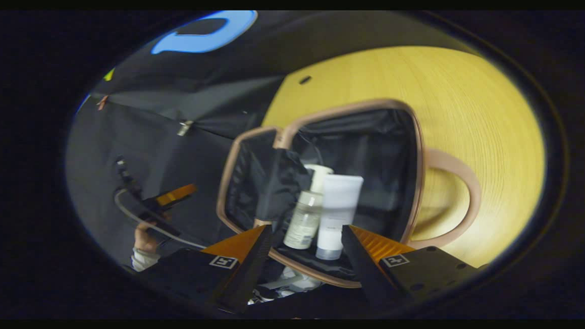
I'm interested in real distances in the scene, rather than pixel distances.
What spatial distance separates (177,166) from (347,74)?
88.1 cm

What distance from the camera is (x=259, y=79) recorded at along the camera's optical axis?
546 millimetres

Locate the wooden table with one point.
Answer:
[473, 109]

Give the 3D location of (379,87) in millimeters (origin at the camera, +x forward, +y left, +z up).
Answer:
(239, -180, 194)

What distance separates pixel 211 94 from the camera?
48.2 cm

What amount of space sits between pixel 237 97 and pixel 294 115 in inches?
12.38

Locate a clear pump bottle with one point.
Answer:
(305, 218)

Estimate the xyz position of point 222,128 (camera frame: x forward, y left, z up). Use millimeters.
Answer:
(672, 345, 204)

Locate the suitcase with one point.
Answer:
(415, 150)

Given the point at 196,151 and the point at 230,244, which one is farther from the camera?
the point at 196,151

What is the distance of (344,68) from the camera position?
0.31m

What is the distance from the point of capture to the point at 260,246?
100mm

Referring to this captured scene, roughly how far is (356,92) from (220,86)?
50.6 cm

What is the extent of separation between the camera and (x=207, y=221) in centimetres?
90.0

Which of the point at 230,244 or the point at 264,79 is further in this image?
the point at 264,79

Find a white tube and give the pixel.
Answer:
(337,210)

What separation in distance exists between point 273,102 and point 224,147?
0.39m

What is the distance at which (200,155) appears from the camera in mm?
709

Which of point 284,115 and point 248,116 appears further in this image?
point 248,116

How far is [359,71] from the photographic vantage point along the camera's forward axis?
0.910 ft

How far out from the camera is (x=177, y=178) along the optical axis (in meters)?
0.70
